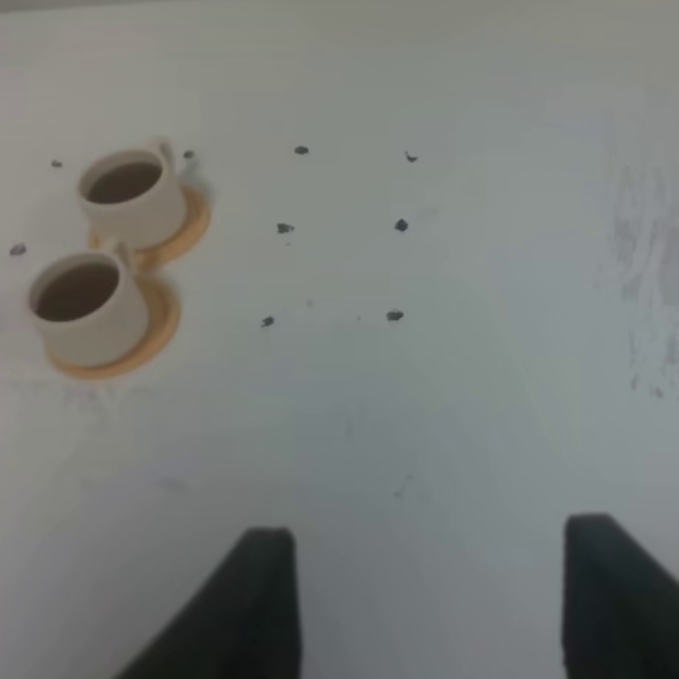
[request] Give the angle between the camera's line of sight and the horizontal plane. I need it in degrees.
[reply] 48 degrees
